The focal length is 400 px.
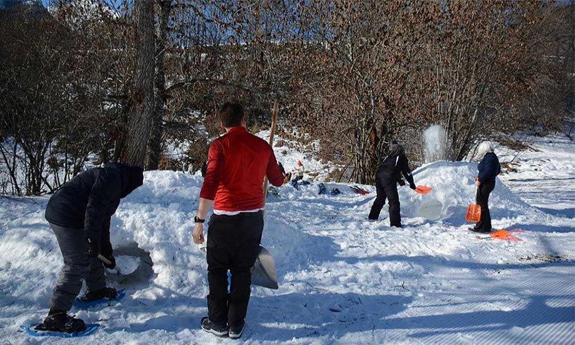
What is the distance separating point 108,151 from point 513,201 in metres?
10.8

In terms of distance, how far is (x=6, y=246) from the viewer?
4492 millimetres

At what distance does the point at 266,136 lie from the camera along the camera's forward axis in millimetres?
23188

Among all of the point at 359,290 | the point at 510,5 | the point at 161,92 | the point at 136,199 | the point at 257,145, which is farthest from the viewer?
the point at 510,5

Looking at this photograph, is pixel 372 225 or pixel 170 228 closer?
pixel 170 228

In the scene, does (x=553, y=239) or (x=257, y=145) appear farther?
(x=553, y=239)

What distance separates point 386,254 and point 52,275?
4032mm

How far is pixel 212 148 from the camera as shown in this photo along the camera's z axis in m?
3.31

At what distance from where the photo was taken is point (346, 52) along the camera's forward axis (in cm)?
1447

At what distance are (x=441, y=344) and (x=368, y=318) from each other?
2.31 feet

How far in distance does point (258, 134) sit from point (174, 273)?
59.0ft

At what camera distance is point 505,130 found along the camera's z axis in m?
16.9

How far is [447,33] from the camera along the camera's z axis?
14047 mm

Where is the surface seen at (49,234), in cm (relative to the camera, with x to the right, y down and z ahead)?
(-271, 70, 458)

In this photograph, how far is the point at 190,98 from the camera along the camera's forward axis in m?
12.7

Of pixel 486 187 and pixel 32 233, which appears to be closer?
pixel 32 233

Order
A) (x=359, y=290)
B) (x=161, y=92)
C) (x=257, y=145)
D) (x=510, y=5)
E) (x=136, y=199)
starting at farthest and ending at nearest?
1. (x=510, y=5)
2. (x=161, y=92)
3. (x=136, y=199)
4. (x=359, y=290)
5. (x=257, y=145)

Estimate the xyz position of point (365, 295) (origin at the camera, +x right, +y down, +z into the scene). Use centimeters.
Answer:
(83, 132, 431)

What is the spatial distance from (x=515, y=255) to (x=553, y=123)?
86.6ft

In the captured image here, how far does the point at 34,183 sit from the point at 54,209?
30.6 ft

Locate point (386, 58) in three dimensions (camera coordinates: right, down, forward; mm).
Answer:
(3396, -3896, 13812)

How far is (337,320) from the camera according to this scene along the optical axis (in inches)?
148

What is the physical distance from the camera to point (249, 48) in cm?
1219
